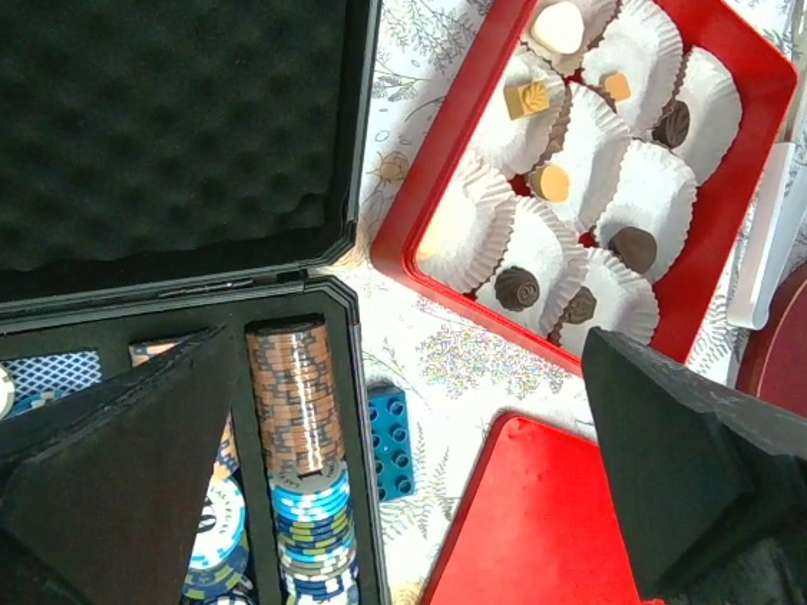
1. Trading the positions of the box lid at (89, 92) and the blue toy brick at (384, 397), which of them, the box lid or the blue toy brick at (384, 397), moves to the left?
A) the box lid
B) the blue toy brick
B
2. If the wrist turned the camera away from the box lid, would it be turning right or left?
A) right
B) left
A
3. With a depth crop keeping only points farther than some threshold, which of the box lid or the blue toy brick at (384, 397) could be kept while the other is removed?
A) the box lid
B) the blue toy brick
B
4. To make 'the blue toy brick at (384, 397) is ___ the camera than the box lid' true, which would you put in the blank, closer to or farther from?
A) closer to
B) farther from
B
